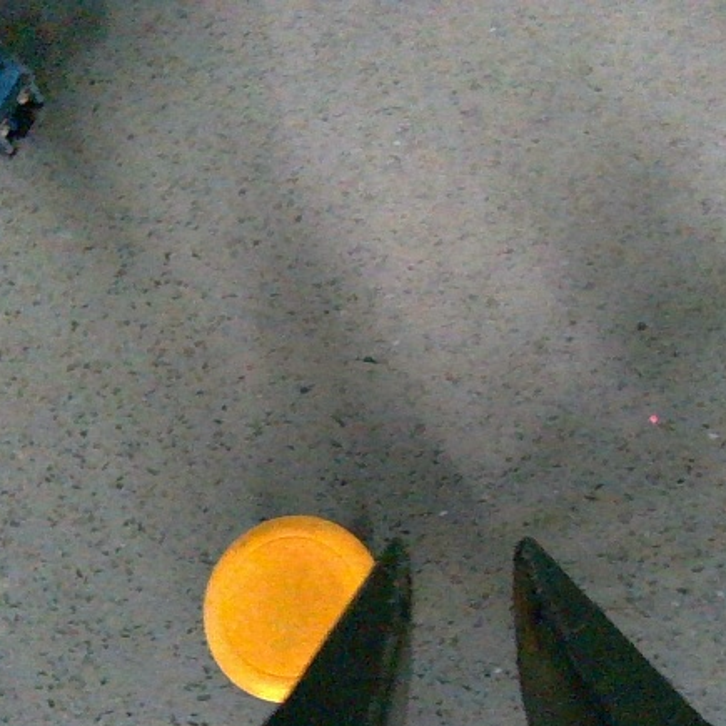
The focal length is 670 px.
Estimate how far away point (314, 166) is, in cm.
26.8
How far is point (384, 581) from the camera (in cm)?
8.6
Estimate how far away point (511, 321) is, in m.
0.24
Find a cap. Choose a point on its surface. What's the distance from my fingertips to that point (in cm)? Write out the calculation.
Where the fingertips would meet: pixel (461, 557), depth ≈ 10.0 cm
Cap: pixel (271, 605), depth ≈ 14.7 cm
Ahead = object depth − fingertip depth = 14.7 − 10.0 = 4.7 cm
Right of the fingertips ≈ -3.9 cm
Down from the fingertips ≈ 2.1 cm
Straight-line distance = √(ahead² + right² + down²) = √(4.7² + (-3.9)² + 2.1²) = 6.5 cm
